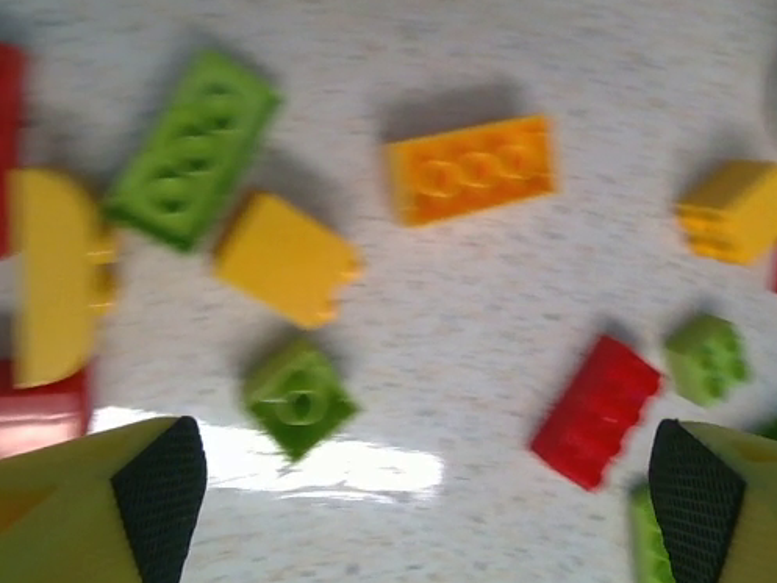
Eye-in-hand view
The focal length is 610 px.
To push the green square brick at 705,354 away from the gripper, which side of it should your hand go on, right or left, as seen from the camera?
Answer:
left
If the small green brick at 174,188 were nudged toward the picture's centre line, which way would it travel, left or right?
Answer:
right
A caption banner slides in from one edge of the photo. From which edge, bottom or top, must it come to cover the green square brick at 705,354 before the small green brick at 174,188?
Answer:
bottom
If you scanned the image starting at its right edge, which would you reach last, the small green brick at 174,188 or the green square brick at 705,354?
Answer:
the small green brick
